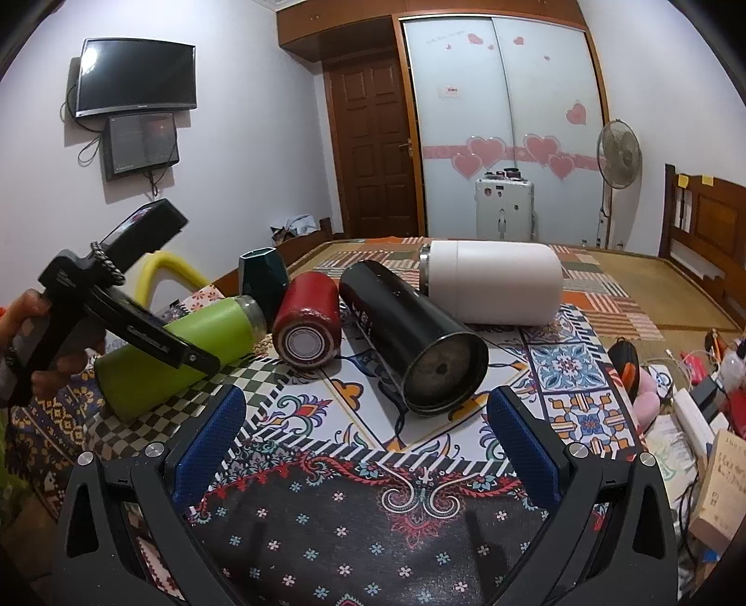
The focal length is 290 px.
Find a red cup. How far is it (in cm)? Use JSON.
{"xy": [308, 327], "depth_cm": 22.4}
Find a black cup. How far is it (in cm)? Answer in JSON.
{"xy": [410, 340], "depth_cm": 16.7}
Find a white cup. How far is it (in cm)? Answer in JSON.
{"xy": [494, 289], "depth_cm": 23.2}
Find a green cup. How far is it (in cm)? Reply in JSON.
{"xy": [219, 327], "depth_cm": 24.3}
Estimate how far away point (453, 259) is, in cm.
24.5
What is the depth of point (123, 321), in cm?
12.8
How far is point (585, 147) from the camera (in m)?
1.342
